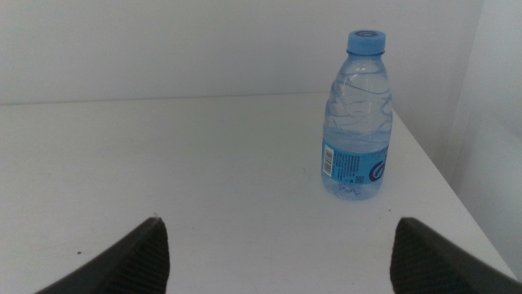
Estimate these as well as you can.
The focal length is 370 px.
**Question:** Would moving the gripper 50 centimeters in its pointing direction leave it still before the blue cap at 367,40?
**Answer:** No.

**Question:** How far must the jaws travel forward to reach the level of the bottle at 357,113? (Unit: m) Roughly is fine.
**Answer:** 0.23 meters along the approach axis.

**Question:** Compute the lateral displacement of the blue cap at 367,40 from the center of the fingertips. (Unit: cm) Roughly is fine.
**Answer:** 8 centimeters to the right or so.

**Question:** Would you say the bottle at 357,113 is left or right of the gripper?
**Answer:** That's right.

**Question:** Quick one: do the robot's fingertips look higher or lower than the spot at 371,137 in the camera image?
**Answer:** In the camera image, the robot's fingertips appear lower than the spot at 371,137.

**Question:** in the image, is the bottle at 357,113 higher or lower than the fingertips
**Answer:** The bottle at 357,113 is higher in the image.

